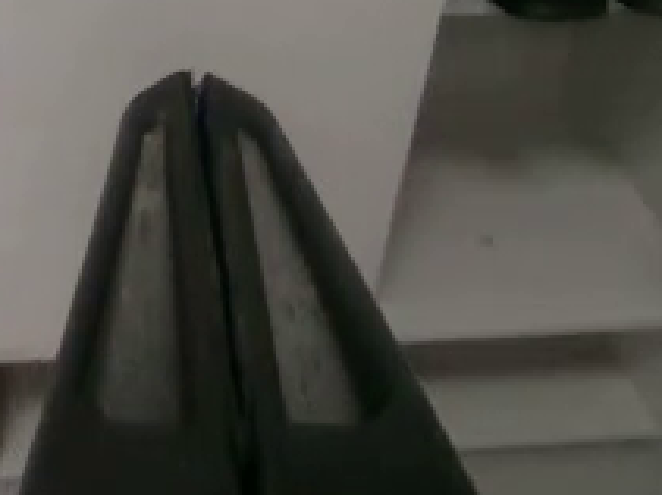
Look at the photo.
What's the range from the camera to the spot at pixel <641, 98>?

79.8 centimetres

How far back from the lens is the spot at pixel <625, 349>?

85.0 centimetres

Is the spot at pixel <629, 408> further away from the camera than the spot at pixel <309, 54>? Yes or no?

yes

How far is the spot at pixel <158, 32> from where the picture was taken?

46.9 centimetres

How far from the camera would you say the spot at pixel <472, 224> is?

77.2 centimetres

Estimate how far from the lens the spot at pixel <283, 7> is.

48.1 centimetres

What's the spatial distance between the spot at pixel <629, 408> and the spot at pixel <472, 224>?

19.3 centimetres

